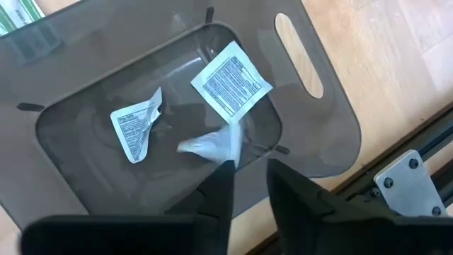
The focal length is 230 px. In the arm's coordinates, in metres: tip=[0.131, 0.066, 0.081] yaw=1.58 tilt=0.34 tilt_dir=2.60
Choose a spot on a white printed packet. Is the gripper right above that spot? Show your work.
White printed packet: at (230, 84)
Spot straight below the gripper: (221, 143)
Error right in the picture ≈ 0.006 m
Error up in the picture ≈ 0.050 m
Picture right, in the arm's axes = (cos(yaw), sin(yaw)) = (cos(1.58), sin(1.58)) = (-0.009, 1.000)
Picture up, in the arm's axes = (-sin(yaw), cos(yaw)) = (-1.000, -0.009)
Move = error right · picture right + error up · picture up = 0.006 · (-0.009, 1.000) + 0.050 · (-1.000, -0.009) = (-0.050, 0.006) m
New position = tip + move = (0.131, 0.066) + (-0.050, 0.006) = (0.081, 0.072) m
Distance to move = √((-0.050)² + 0.006²) = 0.050 m
Lined up (within 0.02 m)? 0.050 ≥ 0.02, so no
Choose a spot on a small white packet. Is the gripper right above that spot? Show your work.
Small white packet: at (132, 119)
Spot straight below the gripper: (221, 143)
Error right in the picture ≈ -0.071 m
Error up in the picture ≈ 0.022 m
Picture right, in the arm's axes = (cos(yaw), sin(yaw)) = (cos(1.58), sin(1.58)) = (-0.009, 1.000)
Picture up, in the arm's axes = (-sin(yaw), cos(yaw)) = (-1.000, -0.009)
Move = error right · picture right + error up · picture up = -0.071 · (-0.009, 1.000) + 0.022 · (-1.000, -0.009) = (-0.021, -0.071) m
New position = tip + move = (0.131, 0.066) + (-0.021, -0.071) = (0.110, -0.005) m
Distance to move = √((-0.021)² + (-0.071)²) = 0.074 m
Lined up (within 0.02 m)? 0.074 ≥ 0.02, so no
